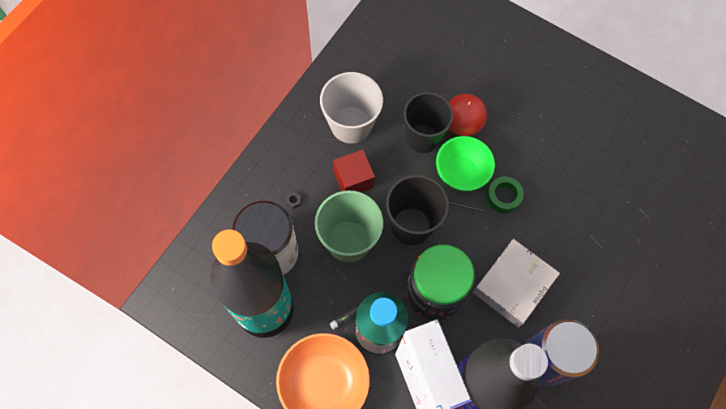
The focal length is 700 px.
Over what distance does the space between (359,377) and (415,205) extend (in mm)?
245

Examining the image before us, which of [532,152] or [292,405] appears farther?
[532,152]

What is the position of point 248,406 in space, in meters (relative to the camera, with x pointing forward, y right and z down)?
(1.660, -0.272, 0.477)

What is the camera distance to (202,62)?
4.089 feet

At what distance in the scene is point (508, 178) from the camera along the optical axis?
98.3 centimetres

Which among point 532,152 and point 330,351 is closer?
point 330,351

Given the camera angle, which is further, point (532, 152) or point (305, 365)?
point (532, 152)

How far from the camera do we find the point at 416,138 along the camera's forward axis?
0.956m

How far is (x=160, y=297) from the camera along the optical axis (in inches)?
36.85

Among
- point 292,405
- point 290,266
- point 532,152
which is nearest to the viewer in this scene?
point 292,405

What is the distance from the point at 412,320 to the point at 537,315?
16.8cm

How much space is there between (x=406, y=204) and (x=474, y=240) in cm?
10.7

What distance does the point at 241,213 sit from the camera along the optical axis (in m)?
0.862

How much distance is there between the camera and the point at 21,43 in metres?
0.836

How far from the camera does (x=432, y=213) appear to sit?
37.51 inches

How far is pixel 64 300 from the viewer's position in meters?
1.737

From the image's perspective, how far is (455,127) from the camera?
3.240 ft

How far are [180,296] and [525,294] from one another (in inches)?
17.99

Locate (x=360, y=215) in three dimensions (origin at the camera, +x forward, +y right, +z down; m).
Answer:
(0.950, -0.004, 0.015)

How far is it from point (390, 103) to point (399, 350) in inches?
14.83

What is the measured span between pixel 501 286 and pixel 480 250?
68 mm

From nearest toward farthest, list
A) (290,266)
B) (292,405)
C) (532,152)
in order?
(292,405)
(290,266)
(532,152)

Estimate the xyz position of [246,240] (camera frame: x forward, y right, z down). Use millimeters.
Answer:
(850, -141, 44)
